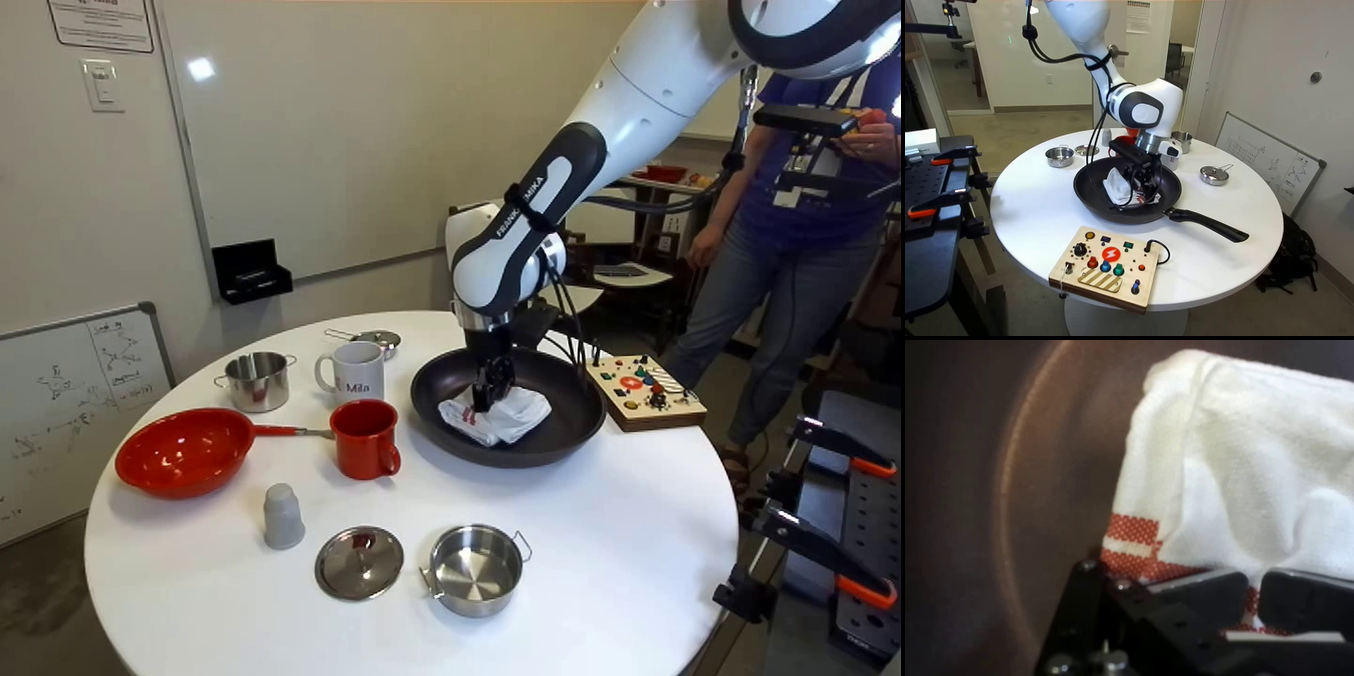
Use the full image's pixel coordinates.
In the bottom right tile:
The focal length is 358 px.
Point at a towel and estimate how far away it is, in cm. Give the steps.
Location: (1295, 461)
Edges: (1291, 567), (1301, 372)
Apparent size = √((1301 - 1291)² + (567 - 372)²) = 195 px
True size ≈ 7.1 cm
Distance from the camera = focal length · true size / apparent size = 358 · 7.1 / 195 = 13.0 cm
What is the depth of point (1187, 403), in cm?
13.3
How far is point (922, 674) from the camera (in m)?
0.13
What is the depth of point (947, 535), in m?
0.14
